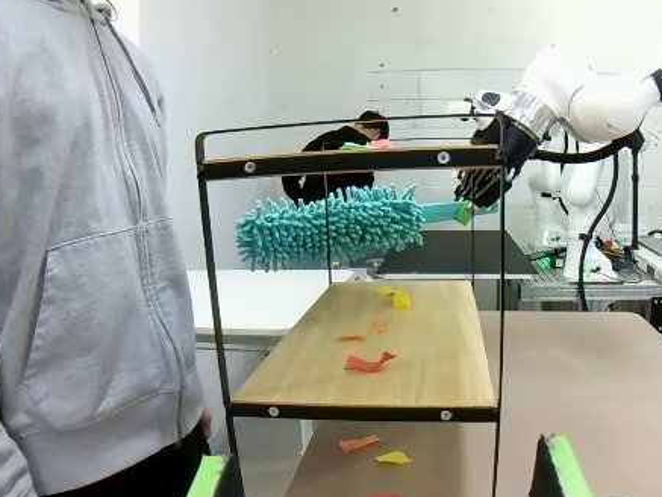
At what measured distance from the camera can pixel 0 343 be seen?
16.89 inches

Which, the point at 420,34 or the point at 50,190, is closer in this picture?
the point at 50,190

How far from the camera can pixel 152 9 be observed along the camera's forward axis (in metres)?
1.995

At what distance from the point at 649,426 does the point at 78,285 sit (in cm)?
68.4

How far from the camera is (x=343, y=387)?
41.2 cm

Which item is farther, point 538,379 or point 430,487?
point 538,379

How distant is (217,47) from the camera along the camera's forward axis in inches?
105.87

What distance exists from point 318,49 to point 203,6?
50.15 inches

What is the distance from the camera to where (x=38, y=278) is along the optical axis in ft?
1.490

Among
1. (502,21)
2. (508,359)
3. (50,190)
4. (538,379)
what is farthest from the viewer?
(502,21)

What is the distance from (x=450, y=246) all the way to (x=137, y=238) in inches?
78.56

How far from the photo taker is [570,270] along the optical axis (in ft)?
6.540

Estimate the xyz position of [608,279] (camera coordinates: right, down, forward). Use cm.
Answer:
(104.3, 10.2, 188.9)

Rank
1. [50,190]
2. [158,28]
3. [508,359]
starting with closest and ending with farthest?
[50,190]
[508,359]
[158,28]

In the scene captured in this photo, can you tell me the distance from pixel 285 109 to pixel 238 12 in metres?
0.883

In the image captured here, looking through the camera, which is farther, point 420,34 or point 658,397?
point 420,34

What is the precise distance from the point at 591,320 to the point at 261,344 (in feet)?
2.261

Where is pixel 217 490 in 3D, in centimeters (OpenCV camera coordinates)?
(-2.7, 5.5, 11.6)

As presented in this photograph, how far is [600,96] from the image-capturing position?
2.470 feet

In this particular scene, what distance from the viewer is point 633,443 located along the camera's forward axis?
564 millimetres

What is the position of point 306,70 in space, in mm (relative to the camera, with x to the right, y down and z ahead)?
(-169, -1230, 3662)

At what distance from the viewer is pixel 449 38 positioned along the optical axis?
346.0 centimetres

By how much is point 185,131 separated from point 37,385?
203.1 centimetres
